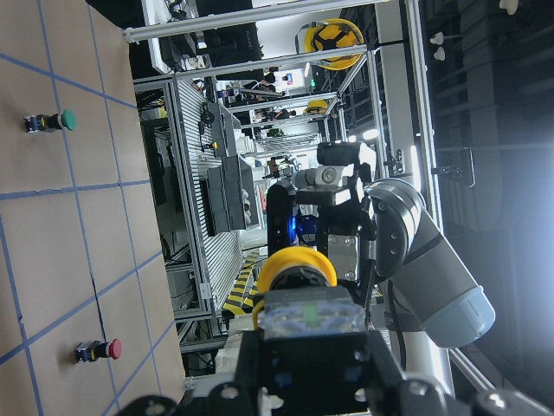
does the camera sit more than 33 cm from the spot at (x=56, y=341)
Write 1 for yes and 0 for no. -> 1
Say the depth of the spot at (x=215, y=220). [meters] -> About 2.142 m.
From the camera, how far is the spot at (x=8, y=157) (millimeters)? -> About 668 mm.
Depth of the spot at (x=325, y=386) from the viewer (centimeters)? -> About 12.4 cm.
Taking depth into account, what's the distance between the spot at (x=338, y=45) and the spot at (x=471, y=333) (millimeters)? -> About 1857 mm.
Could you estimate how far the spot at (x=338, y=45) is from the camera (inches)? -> About 78.9 in.
